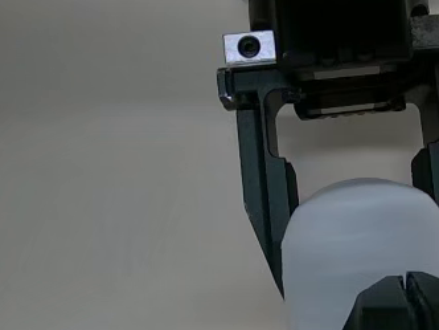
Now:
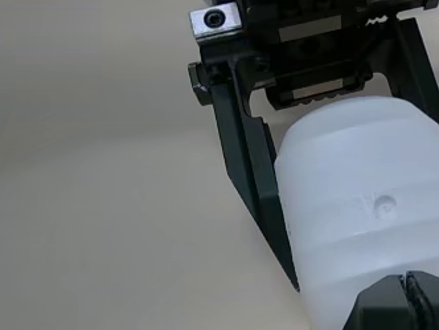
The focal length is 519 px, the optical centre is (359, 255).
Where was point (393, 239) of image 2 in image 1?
out of view
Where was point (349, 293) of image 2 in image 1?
out of view
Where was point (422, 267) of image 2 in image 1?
out of view
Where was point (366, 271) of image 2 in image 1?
out of view
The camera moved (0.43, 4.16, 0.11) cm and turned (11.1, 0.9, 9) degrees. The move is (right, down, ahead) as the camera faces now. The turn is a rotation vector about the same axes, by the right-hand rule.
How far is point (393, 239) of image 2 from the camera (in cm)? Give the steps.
In image 1: out of view, so can't triangulate
Estimated depth ~ 10.9 cm
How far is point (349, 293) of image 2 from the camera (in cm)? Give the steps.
In image 1: out of view, so can't triangulate
Estimated depth ~ 10.8 cm
